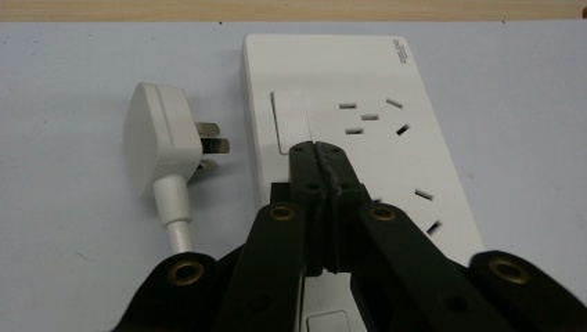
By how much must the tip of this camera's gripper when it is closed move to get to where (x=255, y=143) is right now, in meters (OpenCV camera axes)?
(-0.025, -0.011, 0.010)

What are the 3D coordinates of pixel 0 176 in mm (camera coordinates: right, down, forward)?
(-118, 4, 120)

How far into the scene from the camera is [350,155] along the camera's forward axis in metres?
0.124

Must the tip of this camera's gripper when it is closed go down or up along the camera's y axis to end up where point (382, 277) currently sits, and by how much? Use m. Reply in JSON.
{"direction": "down", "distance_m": 0.021}

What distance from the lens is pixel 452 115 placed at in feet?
0.571

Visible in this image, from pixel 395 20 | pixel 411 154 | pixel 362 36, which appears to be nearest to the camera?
pixel 411 154

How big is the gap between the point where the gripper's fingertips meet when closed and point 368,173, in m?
0.023

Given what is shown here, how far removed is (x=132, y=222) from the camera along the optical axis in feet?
0.400

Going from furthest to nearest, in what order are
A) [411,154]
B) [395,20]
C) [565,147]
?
[395,20]
[565,147]
[411,154]

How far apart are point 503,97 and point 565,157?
0.049 metres

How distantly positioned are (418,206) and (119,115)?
0.453 ft

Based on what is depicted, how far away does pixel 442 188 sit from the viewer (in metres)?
0.124

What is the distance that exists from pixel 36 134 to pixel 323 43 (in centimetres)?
13.5

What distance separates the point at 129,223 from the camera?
0.122 m

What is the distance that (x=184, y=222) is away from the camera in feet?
0.333

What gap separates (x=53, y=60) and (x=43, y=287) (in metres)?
0.105

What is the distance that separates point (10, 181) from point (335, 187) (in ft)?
0.431

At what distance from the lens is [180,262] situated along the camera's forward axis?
0.061m

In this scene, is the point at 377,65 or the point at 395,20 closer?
the point at 377,65

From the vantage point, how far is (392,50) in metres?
0.151

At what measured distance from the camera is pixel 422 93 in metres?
0.143

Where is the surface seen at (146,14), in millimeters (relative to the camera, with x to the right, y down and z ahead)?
(-94, -97, 191)

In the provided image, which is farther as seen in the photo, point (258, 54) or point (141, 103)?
point (258, 54)

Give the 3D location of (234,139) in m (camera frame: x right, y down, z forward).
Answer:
(-0.028, -0.013, 0.144)

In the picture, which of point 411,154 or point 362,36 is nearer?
point 411,154

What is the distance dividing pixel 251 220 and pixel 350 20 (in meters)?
0.171

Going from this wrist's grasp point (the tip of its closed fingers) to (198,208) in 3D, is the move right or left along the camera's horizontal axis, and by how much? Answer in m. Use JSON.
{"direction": "left", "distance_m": 0.051}
